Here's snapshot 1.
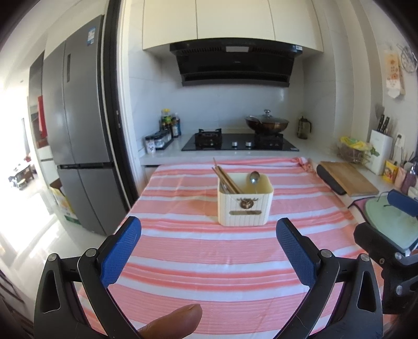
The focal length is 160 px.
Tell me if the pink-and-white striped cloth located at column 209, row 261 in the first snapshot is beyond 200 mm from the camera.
yes

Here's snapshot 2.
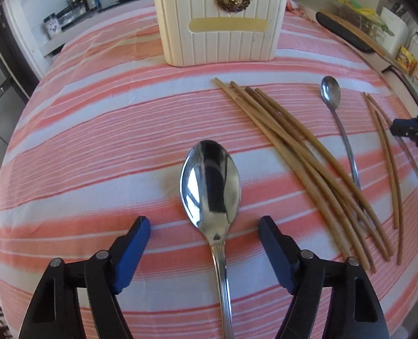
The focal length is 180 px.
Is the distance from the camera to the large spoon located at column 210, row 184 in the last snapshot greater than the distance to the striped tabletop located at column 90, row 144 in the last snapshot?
no

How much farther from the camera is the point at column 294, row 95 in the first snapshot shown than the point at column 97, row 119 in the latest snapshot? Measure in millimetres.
986 mm

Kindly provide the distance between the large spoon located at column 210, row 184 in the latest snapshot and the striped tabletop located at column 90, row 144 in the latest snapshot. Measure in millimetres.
129 mm

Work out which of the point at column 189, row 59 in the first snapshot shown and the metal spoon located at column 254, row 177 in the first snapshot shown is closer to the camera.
the metal spoon located at column 254, row 177 in the first snapshot shown

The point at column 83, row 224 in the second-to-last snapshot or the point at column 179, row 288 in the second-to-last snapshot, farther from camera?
the point at column 83, row 224 in the second-to-last snapshot

